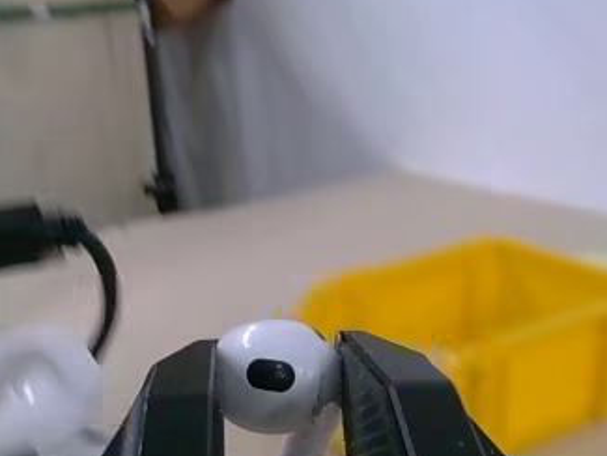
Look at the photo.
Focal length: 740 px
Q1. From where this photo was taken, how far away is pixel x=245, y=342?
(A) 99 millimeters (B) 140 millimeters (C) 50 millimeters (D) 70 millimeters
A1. A

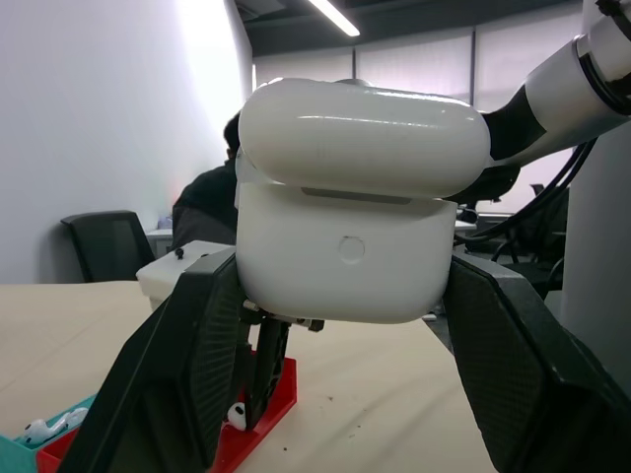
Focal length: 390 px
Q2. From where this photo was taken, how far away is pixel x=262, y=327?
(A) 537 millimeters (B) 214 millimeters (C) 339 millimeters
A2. B

